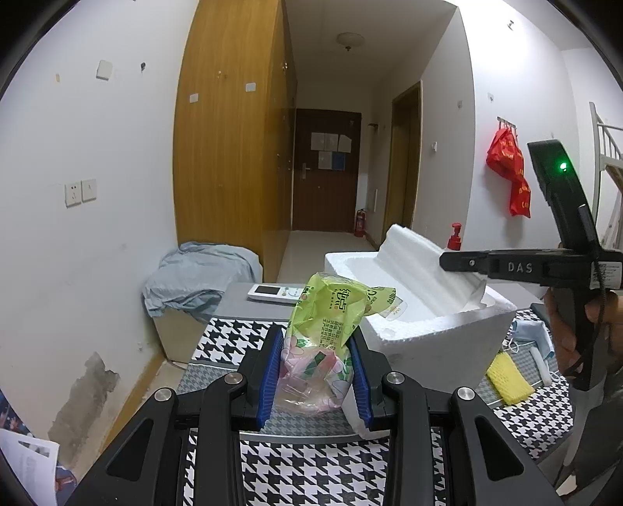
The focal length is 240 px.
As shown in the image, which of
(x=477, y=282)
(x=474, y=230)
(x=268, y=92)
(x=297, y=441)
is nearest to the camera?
(x=477, y=282)

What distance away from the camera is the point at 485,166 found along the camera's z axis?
111.7cm

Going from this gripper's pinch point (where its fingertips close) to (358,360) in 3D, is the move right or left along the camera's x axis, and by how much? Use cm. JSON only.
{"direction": "right", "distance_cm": 1.8}

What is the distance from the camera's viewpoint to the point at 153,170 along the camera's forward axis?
0.999 meters

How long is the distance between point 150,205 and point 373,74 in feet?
11.029

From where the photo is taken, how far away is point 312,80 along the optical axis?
2953mm

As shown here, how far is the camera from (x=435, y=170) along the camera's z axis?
5.262 feet

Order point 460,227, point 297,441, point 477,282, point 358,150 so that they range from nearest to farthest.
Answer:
point 477,282 < point 297,441 < point 460,227 < point 358,150

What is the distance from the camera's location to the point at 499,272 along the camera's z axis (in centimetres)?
12.7

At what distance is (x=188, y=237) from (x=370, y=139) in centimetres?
322.2

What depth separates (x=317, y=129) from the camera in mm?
3309

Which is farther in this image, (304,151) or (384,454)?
(304,151)

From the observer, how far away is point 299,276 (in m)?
2.370

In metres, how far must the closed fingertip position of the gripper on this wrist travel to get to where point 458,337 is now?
0.127

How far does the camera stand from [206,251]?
52.48 inches

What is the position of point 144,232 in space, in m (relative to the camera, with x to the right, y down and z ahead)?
(-0.878, -0.200, 1.012)

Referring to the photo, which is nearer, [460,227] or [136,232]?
[460,227]

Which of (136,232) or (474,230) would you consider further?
(474,230)

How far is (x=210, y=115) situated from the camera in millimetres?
1090

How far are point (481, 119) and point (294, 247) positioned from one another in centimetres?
263.2

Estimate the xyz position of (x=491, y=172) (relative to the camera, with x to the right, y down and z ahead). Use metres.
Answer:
(1.147, -0.635, 1.127)

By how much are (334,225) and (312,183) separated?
78.9 cm

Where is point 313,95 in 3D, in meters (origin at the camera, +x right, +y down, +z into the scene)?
(-0.003, -2.790, 3.071)

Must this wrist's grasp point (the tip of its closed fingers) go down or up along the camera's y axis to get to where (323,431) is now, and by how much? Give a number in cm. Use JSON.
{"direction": "down", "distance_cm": 15.0}

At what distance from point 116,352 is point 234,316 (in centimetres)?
85.4

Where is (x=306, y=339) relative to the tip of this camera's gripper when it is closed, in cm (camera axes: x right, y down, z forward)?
(-0.3, -0.5, -2.8)

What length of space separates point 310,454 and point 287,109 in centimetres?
275.5
